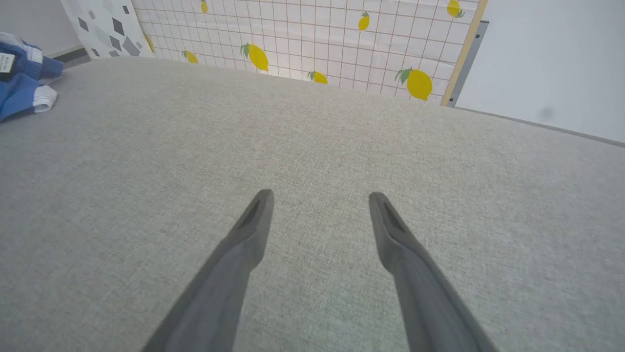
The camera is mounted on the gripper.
What is the distance between the camera and pixel x=147, y=308?
13.2 centimeters, roughly.
how far away is pixel x=147, y=308 from pixel x=575, y=90
Roughly 120.7 centimeters.
Pixel x=575, y=90 farther than pixel x=313, y=302 by?
It's 62.9 centimeters farther away.
farther from camera: pixel x=464, y=256 or pixel x=383, y=329?
Pixel x=464, y=256 sits farther back.
